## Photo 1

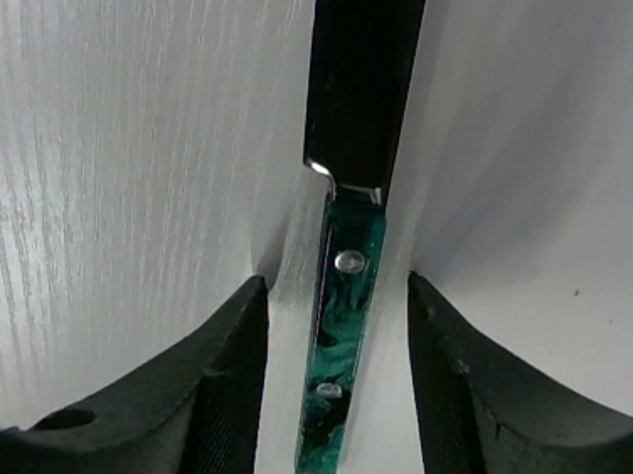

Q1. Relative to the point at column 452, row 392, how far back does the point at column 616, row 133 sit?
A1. Around 3.0cm

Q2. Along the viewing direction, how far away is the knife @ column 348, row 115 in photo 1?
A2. Around 11.5cm

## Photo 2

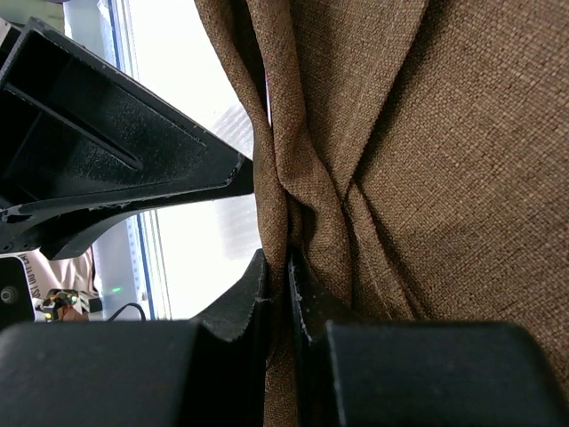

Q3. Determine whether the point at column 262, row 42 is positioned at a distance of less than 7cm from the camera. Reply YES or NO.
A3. NO

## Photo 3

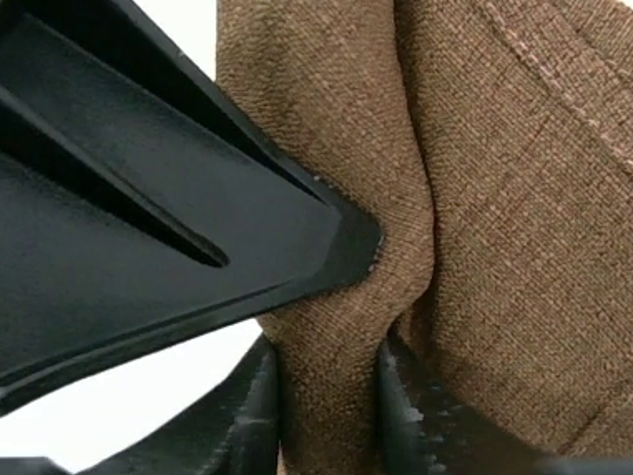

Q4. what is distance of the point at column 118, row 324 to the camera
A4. Around 9.6cm

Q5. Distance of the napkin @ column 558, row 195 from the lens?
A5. Around 12.4cm

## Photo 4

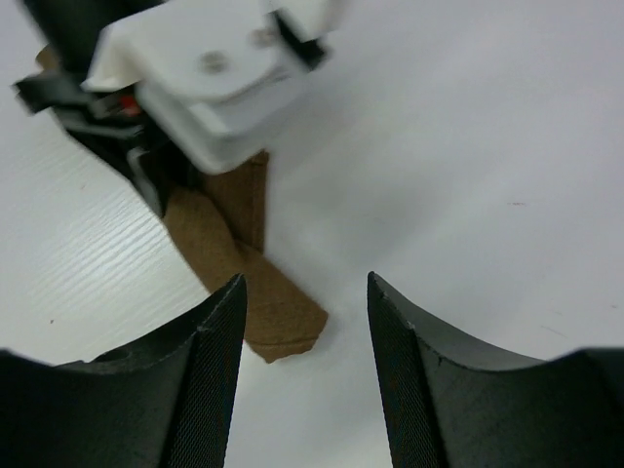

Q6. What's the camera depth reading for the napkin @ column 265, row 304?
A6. Around 25.5cm

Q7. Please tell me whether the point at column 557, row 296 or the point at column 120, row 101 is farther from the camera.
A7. The point at column 557, row 296

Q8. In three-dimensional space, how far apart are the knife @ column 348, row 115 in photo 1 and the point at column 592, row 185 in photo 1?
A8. Around 5.4cm

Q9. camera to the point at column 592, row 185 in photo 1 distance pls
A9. Around 13.1cm

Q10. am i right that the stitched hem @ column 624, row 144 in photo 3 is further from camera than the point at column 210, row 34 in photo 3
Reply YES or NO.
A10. NO

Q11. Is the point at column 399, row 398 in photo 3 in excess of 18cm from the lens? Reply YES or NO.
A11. NO

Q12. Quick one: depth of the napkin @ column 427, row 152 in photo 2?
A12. Around 10.4cm

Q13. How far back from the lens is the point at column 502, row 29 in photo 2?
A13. Around 8.3cm

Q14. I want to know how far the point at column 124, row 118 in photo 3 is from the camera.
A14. Around 10.4cm

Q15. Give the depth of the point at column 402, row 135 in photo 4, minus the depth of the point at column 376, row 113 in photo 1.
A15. 18.2cm

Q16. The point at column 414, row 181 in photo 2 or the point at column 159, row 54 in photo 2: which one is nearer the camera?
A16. The point at column 414, row 181 in photo 2

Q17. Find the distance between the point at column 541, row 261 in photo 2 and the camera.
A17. Around 8.2cm

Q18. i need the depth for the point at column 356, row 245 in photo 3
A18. Around 12.6cm

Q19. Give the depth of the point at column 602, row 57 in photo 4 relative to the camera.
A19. Around 31.5cm

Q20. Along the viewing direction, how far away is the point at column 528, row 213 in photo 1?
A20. Around 13.7cm

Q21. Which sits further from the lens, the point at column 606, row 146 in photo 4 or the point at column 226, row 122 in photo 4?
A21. The point at column 606, row 146 in photo 4

